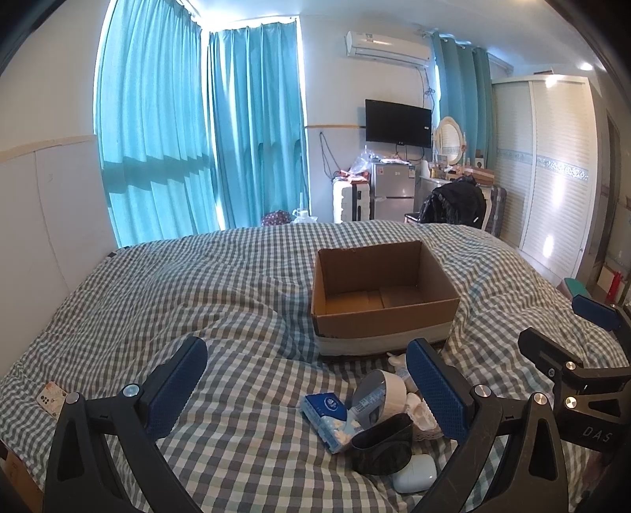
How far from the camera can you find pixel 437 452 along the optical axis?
0.187m

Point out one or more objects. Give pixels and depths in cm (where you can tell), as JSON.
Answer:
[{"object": "white tape roll", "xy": [381, 393], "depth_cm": 24.4}, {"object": "small fridge", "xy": [392, 191], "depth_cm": 195.9}, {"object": "blue tissue pack", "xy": [325, 414], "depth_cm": 22.4}, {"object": "patterned case", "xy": [53, 397]}, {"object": "white earbud case", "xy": [414, 468]}]

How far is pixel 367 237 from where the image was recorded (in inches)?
27.07

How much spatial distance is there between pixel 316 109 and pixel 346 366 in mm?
2296

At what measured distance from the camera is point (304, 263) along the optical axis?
622 mm

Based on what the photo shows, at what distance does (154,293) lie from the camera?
46.7cm

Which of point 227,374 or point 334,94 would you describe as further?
point 334,94

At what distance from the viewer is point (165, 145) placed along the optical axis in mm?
1169

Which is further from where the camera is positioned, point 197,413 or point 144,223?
point 144,223

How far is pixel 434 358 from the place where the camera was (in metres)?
0.085

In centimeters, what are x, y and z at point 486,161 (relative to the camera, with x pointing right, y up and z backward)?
(212.0, 128.0, -205.9)

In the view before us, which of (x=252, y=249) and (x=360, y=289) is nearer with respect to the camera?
(x=360, y=289)

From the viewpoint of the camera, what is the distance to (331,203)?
2354 millimetres

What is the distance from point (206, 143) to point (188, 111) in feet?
1.642

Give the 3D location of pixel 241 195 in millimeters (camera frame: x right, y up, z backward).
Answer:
(-660, 770, -2333)

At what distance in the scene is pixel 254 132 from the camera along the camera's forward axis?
207.6 centimetres

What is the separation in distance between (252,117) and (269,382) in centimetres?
242.3

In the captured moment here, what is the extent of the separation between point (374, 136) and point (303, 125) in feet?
2.254
